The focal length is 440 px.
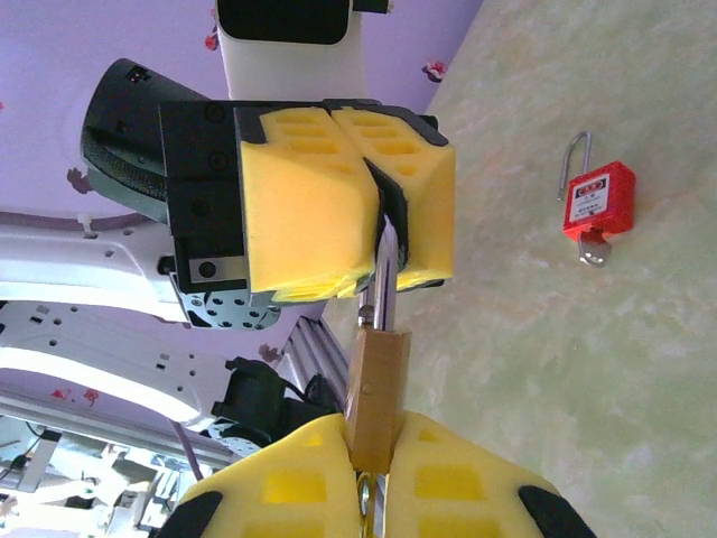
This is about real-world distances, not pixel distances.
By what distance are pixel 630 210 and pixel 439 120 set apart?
1.292 ft

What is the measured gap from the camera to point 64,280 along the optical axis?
0.977ft

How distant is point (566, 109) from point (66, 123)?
66.5 centimetres

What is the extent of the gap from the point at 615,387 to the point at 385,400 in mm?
225

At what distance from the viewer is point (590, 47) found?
0.396 metres

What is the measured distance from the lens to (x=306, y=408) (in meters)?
0.488

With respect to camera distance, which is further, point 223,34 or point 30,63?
point 30,63

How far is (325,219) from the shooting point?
0.276 ft

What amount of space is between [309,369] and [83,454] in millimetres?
837

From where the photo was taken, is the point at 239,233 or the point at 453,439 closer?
the point at 453,439

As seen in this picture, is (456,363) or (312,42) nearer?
(312,42)

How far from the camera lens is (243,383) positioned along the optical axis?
1.491ft

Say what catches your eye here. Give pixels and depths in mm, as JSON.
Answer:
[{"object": "silver shackle", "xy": [588, 144], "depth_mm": 345}, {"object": "small brass-coloured rectangular padlock", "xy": [375, 387], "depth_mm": 77}]

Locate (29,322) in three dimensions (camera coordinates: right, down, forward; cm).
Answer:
(-28.2, 4.5, 36.7)

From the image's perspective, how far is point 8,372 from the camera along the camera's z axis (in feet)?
2.231

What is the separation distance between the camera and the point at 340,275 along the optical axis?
0.284ft

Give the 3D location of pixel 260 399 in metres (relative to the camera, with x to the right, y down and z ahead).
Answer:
(-0.104, 0.134, 0.449)

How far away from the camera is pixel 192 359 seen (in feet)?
1.436
